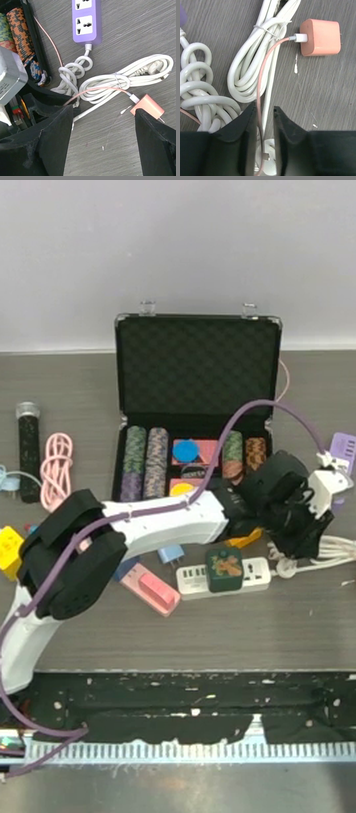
Find the depth of the spot at pixel (119, 107). About 33.0 cm.
What is the direct line distance between the spot at pixel (119, 107) and the spot at pixel (58, 107)? About 12.3 cm.
depth check: the spot at pixel (7, 108) vs the spot at pixel (58, 107), which is farther The spot at pixel (58, 107).
What's nearer the camera in this picture, the spot at pixel (145, 60) or the spot at pixel (45, 15)? The spot at pixel (145, 60).
What's the straight distance from the spot at pixel (145, 60) over to the spot at pixel (64, 113)? About 19.5 cm.
